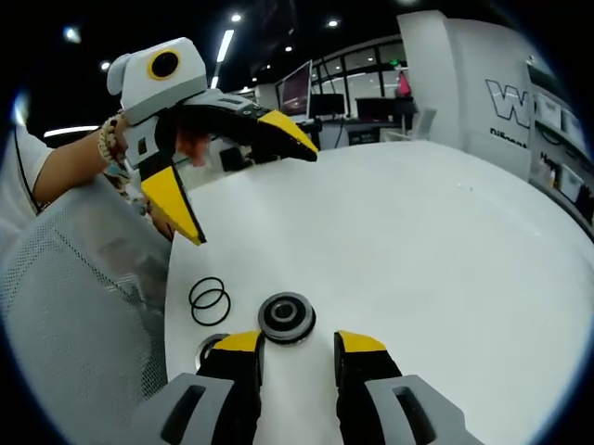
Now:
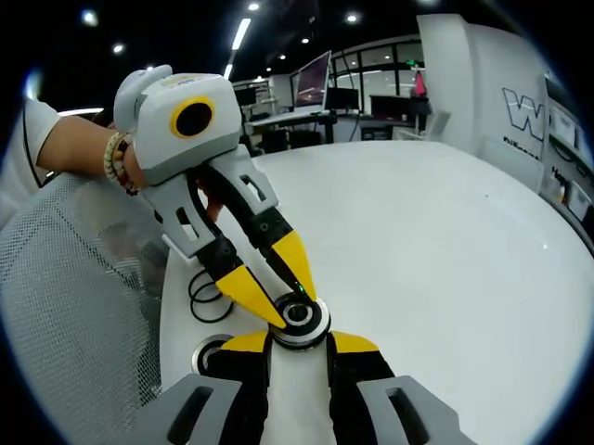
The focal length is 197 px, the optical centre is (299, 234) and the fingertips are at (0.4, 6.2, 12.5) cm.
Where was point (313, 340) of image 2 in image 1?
[300, 334]
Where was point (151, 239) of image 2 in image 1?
[150, 254]
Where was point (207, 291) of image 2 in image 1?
[206, 298]
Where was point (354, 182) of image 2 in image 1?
[340, 186]
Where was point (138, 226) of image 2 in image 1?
[137, 242]
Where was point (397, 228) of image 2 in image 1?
[383, 227]
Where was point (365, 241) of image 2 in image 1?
[352, 240]
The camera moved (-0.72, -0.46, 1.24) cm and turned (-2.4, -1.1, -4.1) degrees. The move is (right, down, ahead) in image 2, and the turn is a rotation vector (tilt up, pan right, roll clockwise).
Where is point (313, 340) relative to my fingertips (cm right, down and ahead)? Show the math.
In image 1: (300, 334)
Lens distortion: too large to triangulate
Depth ≈ 11.1 cm
Right of the camera ≈ 0.9 cm
Down from the camera ≈ 6.7 cm
From the fingertips = (right, down, depth) − fingertips = (0.9, 6.7, 11.1) − (0.4, 6.2, 12.5) = (0.5, 0.5, -1.4) cm
Between the fingers? yes
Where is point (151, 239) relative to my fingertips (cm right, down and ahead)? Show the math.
In image 1: (150, 254)
Lens distortion: too large to triangulate
Depth ≈ 22.4 cm
Right of the camera ≈ -21.3 cm
Down from the camera ≈ 0.7 cm
From the fingertips = (right, down, depth) − fingertips = (-21.3, 0.7, 22.4) − (0.4, 6.2, 12.5) = (-21.7, -5.5, 9.9) cm
Between the fingers? no
